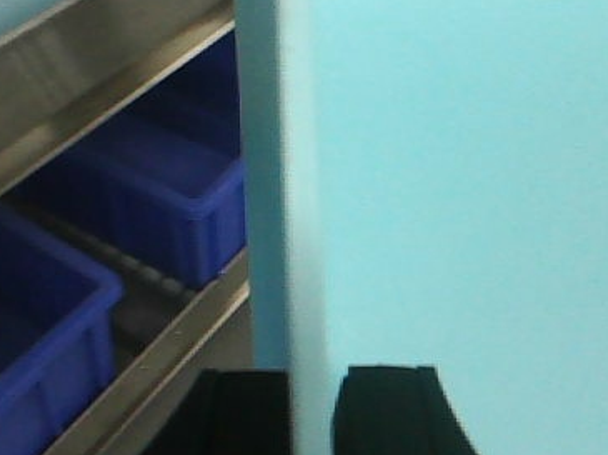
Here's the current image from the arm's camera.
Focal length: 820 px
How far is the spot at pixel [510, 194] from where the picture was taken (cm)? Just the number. 22.2
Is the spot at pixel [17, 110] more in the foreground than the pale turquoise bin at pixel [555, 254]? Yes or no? no
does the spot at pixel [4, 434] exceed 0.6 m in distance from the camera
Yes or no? yes
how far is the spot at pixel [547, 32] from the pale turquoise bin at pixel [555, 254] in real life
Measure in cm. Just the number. 6.7
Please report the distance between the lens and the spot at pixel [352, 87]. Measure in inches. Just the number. 9.1
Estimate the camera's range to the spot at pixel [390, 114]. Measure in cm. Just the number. 22.8
